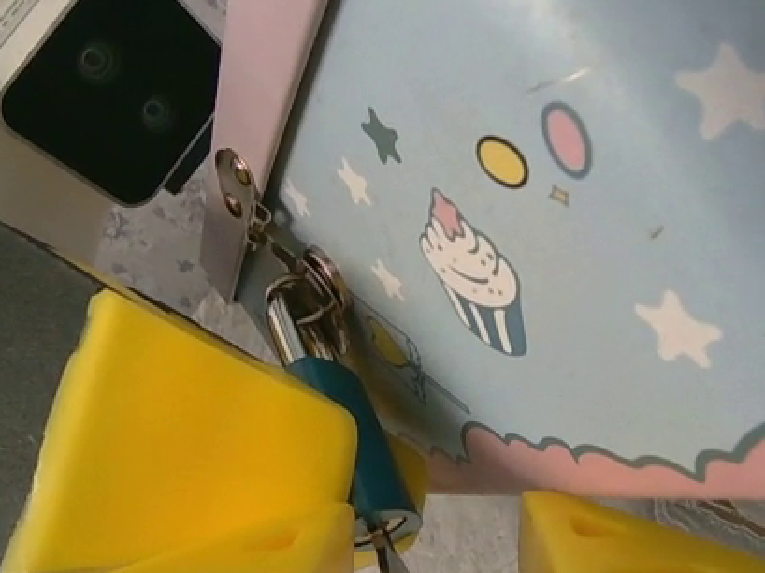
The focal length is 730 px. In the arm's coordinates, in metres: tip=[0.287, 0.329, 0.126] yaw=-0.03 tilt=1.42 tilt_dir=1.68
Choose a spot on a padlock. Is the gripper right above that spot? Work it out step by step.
Padlock: pixel (373, 450)
Going straight down, the gripper lands at: (431, 530)
Error right in the image ≈ -0.003 m
Error up in the image ≈ 0.010 m
Image right, in the arm's axes = (cos(yaw), sin(yaw)) = (cos(-0.03), sin(-0.03)) = (1.000, -0.030)
Image up, in the arm's axes = (-sin(yaw), cos(yaw)) = (0.030, 1.000)
Move = error right · image right + error up · image up = -0.003 · (1.000, -0.030) + 0.010 · (0.030, 1.000) = (-0.003, 0.010) m
Goal = tip + move = (0.287, 0.329) + (-0.003, 0.010) = (0.284, 0.339) m
Length of the move = √((-0.003)² + 0.010²) = 0.010 m
Lined up (within 0.02 m)? 0.010 < 0.02, so yes
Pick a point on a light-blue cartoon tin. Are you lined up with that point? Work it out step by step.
Light-blue cartoon tin: pixel (664, 85)
Going straight down, the gripper lands at: (431, 530)
Error right in the image ≈ 0.056 m
Error up in the image ≈ -0.007 m (as if seen from straight overhead; perspective puts the point's pixel above the landing spot)
Image right, in the arm's axes = (cos(yaw), sin(yaw)) = (cos(-0.03), sin(-0.03)) = (1.000, -0.030)
Image up, in the arm's axes = (-sin(yaw), cos(yaw)) = (0.030, 1.000)
Move = error right · image right + error up · image up = 0.056 · (1.000, -0.030) + (-0.007) · (0.030, 1.000) = (0.056, -0.009) m
Goal = tip + move = (0.287, 0.329) + (0.056, -0.009) = (0.343, 0.320) m
Length of the move = √(0.056² + (-0.009)²) = 0.057 m
Lined up (within 0.02 m)? 0.057 ≥ 0.02, so no
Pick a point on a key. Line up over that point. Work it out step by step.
Key: pixel (393, 564)
Going straight down, the gripper lands at: (431, 530)
Error right in the image ≈ -0.015 m
Error up in the image ≈ 0.004 m
Image right, in the arm's axes = (cos(yaw), sin(yaw)) = (cos(-0.03), sin(-0.03)) = (1.000, -0.030)
Image up, in the arm's axes = (-sin(yaw), cos(yaw)) = (0.030, 1.000)
Move = error right · image right + error up · image up = -0.015 · (1.000, -0.030) + 0.004 · (0.030, 1.000) = (-0.015, 0.004) m
Goal = tip + move = (0.287, 0.329) + (-0.015, 0.004) = (0.272, 0.333) m
Length of the move = √((-0.015)² + 0.004²) = 0.016 m
Lined up before the move (within 0.02 m)? 0.016 < 0.02, so yes
